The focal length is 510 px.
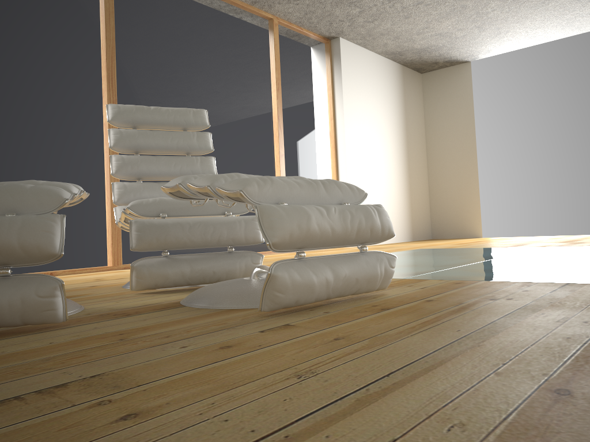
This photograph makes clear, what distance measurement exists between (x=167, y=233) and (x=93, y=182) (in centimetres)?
187

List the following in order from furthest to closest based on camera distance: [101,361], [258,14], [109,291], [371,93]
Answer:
[371,93], [258,14], [109,291], [101,361]

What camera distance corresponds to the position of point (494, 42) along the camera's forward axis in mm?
6368

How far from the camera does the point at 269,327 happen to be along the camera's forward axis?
121 cm

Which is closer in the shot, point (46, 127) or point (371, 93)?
point (46, 127)

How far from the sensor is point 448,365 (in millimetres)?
811

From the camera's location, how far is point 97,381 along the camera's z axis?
2.68 ft

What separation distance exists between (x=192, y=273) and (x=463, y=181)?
5.78m

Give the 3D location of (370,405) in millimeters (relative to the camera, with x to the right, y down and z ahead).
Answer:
(96, 254, 648)

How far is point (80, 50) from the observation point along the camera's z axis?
364cm

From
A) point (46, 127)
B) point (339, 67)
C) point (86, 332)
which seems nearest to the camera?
point (86, 332)

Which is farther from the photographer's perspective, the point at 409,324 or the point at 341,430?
the point at 409,324

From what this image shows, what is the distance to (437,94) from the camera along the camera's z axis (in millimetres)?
7402

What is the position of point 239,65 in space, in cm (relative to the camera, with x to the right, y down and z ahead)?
(-53, -133, 486)

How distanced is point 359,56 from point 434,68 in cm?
165

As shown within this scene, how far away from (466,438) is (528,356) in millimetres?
368

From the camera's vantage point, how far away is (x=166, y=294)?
6.58 feet

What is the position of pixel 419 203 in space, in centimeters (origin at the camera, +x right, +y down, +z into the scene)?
(175, -3, 721)

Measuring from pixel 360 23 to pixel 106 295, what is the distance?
4488mm

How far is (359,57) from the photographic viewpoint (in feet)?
20.5

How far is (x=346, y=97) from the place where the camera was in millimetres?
5967

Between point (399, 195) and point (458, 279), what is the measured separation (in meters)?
4.84

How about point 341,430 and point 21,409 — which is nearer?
point 341,430
